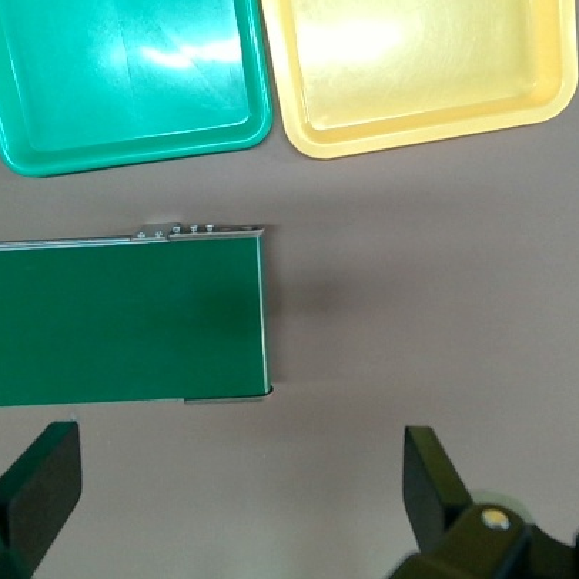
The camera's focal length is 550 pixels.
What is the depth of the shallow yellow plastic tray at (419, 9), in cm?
47.6
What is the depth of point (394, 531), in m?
0.62
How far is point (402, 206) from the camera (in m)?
0.54
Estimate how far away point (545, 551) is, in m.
0.10
